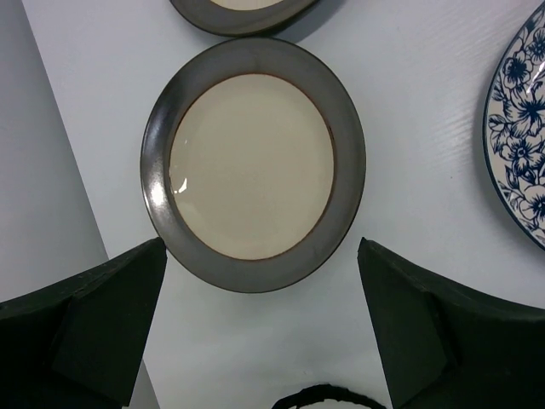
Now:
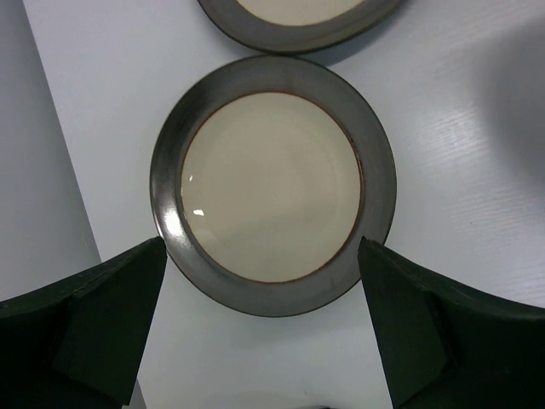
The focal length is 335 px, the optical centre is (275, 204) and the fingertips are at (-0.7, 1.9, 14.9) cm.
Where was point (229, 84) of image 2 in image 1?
[204, 73]
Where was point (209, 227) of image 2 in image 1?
[198, 211]
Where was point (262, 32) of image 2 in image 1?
[227, 19]
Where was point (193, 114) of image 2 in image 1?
[175, 106]
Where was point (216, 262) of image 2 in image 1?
[205, 244]
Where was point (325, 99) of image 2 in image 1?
[292, 73]
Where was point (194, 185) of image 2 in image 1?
[181, 173]
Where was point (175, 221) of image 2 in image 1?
[166, 208]
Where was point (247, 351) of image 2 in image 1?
[242, 331]
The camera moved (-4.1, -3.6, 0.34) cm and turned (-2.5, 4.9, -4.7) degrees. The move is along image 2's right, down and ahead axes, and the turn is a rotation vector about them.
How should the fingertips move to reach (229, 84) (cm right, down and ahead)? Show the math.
In image 1: (204, 73)
Lens distortion: small
Corrected for the turn = (204, 73) rotated by (2.5, -4.9, 4.7) degrees = (184, 46)
Disparity in x = 184 - 229 = -45 px
Pixels from centre = 184 - 275 = -91 px
Depth = (focal length * move right - pixels from centre * move ahead) / disparity = (335 * (-4.1) - (-91) * 0.34) / (-45) = (-1373.5 - (-30.94)) / (-45) = -1342.56 / (-45) = 29.8 cm
Right of the camera = (x - centre x) * depth / focal length = (229 - 275) * 29.8 / 335 = -4.1 cm
Down from the camera = (y - centre y) * depth / focal length = (84 - 204) * 29.8 / 335 = -10.7 cm
From the fingertips = (right, down, depth) - fingertips = (-4.1, -10.7, 29.8) - (-0.7, 1.9, 14.9) = (-3.4, -12.6, 14.9) cm
Is that point where the fingertips would close? no
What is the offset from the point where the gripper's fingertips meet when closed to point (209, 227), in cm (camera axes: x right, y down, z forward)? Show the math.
In image 1: (198, 211)
Lens distortion: small
Corrected for the turn = (198, 211) rotated by (2.5, -4.9, 4.7) degrees = (167, 189)
Disparity in x = 167 - 209 = -42 px
Pixels from centre = 167 - 275 = -108 px
Depth = (focal length * move right - pixels from centre * move ahead) / disparity = (335 * (-4.1) - (-108) * 0.34) / (-42) = (-1373.5 - (-36.72)) / (-42) = -1336.78 / (-42) = 31.8 cm
Right of the camera = (x - centre x) * depth / focal length = (209 - 275) * 31.8 / 335 = -6.3 cm
Down from the camera = (y - centre y) * depth / focal length = (227 - 204) * 31.8 / 335 = 2.2 cm
From the fingertips = (right, down, depth) - fingertips = (-6.3, 2.2, 31.8) - (-0.7, 1.9, 14.9) = (-5.6, 0.3, 16.9) cm
Is that point where the fingertips would close? no
